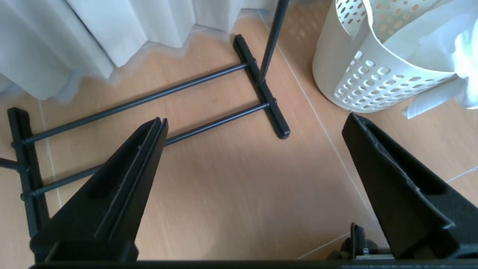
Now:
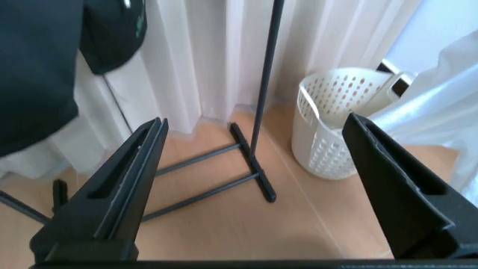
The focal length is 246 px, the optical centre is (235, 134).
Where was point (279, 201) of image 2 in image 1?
[293, 138]
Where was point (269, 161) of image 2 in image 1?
[282, 88]
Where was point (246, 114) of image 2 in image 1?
[255, 22]
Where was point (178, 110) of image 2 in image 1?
[161, 13]
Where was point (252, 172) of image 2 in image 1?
[261, 102]
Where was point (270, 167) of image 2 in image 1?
[284, 95]
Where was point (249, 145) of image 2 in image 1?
[258, 66]
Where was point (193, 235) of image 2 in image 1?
[188, 177]
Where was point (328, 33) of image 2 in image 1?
out of view
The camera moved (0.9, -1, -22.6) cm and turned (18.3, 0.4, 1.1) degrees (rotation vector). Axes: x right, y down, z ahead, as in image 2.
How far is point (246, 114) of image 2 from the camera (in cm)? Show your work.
Match in image 1: (255, 22)
Lens distortion: small
With the camera's turn undone = (255, 22) rotated by (-18.3, -0.4, -1.1) degrees = (250, 107)
Disparity in y = 107 − 114 = -7 px, too small to triangulate
Depth by eye ≈ 125.0 cm
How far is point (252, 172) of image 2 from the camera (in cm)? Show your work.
Match in image 1: (261, 102)
Lens distortion: small
With the camera's turn undone = (261, 102) rotated by (-18.3, -0.4, -1.1) degrees = (260, 181)
Disparity in y = 181 − 172 = 9 px, too small to triangulate
Depth by eye ≈ 104.7 cm
